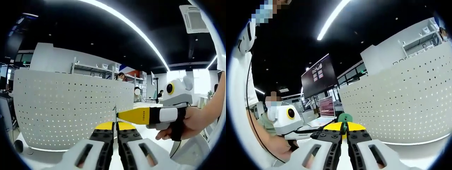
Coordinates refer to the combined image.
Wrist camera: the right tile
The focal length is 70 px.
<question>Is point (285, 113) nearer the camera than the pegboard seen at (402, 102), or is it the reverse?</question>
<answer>Point (285, 113).</answer>
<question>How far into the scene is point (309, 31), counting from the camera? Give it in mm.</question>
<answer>~1439 mm.</answer>
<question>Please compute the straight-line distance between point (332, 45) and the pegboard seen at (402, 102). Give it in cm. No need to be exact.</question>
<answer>~267 cm.</answer>
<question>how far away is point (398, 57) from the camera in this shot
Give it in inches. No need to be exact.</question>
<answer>~76 in.</answer>
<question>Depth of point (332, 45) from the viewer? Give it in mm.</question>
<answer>~2326 mm.</answer>
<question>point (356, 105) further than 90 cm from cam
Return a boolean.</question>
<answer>False</answer>
